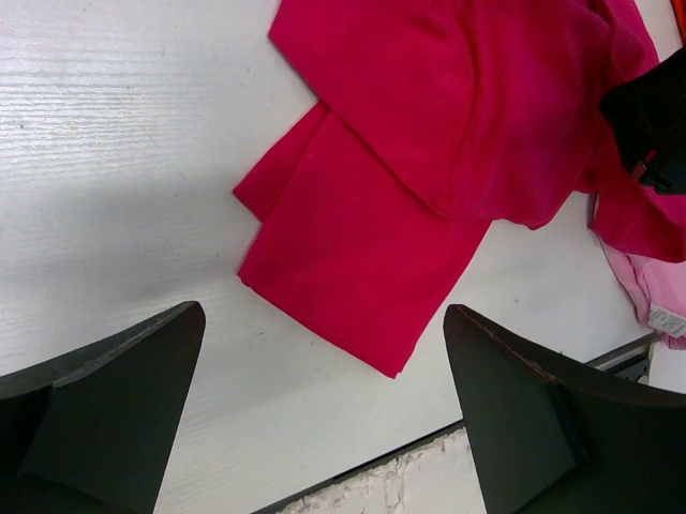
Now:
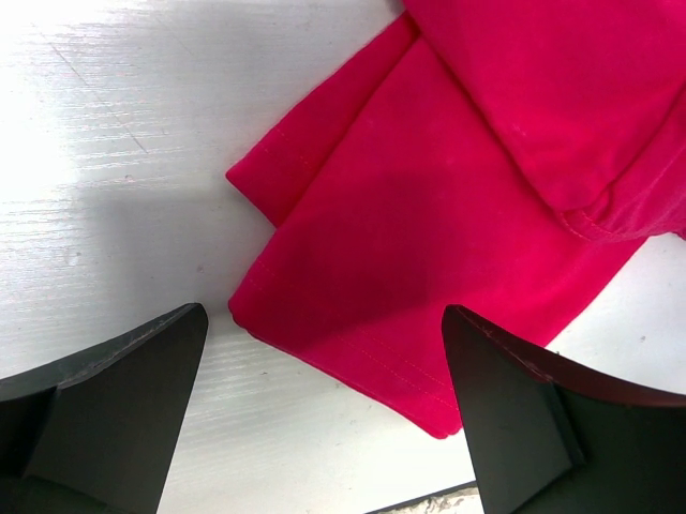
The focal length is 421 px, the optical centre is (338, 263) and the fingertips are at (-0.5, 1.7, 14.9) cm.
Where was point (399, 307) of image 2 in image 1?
[346, 274]
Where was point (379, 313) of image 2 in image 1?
[334, 278]
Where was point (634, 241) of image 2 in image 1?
[481, 221]
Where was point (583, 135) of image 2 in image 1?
[425, 154]
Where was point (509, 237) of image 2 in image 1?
[403, 222]
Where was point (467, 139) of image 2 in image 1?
[365, 164]
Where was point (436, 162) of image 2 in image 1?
[350, 177]
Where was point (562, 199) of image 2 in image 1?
[425, 192]
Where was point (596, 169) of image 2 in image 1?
[437, 172]
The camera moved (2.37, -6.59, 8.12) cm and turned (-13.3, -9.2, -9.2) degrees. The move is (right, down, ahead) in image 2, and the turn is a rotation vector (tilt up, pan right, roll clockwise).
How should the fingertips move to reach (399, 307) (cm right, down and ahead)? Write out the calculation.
Match in image 1: (346, 274)
Lens distortion: small
With the camera's turn undone = (346, 274) rotated by (13.3, 9.2, 9.2) degrees = (421, 181)
Shift in y = 181 - 307 = -126 px
Pixels from centre = 181 - 263 = -82 px
Depth = (focal length × move down - pixels from centre × move ahead) / shift = (421 × (-6.59) - (-82) × 8.12) / (-126) = (-2774.39 - (-665.84)) / (-126) = -2108.55 / (-126) = 16.7 cm
Right of the camera = (x - centre x) × depth / focal length = (399 - 338) × 16.7 / 421 = 2.4 cm
Down from the camera = (y - centre y) × depth / focal length = (307 - 263) × 16.7 / 421 = 1.7 cm
Offset = (right, down, depth) - fingertips = (2.4, 1.7, 16.7) - (-0.5, 1.7, 14.9) = (2.9, 0.0, 1.8) cm
Between the fingers? maybe
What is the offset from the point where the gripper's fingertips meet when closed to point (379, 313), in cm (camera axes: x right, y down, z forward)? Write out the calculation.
Match in image 1: (334, 278)
Lens distortion: small
With the camera's turn undone = (334, 278) rotated by (13.3, 9.2, 9.2) degrees = (408, 184)
Shift in y = 184 - 313 = -129 px
Pixels from centre = 184 - 263 = -79 px
Depth = (focal length × move down - pixels from centre × move ahead) / shift = (421 × (-6.59) - (-79) × 8.12) / (-129) = (-2774.39 - (-641.48)) / (-129) = -2132.91 / (-129) = 16.5 cm
Right of the camera = (x - centre x) × depth / focal length = (379 - 338) × 16.5 / 421 = 1.6 cm
Down from the camera = (y - centre y) × depth / focal length = (313 - 263) × 16.5 / 421 = 2.0 cm
Offset = (right, down, depth) - fingertips = (1.6, 2.0, 16.5) - (-0.5, 1.7, 14.9) = (2.1, 0.3, 1.6) cm
Between the fingers? maybe
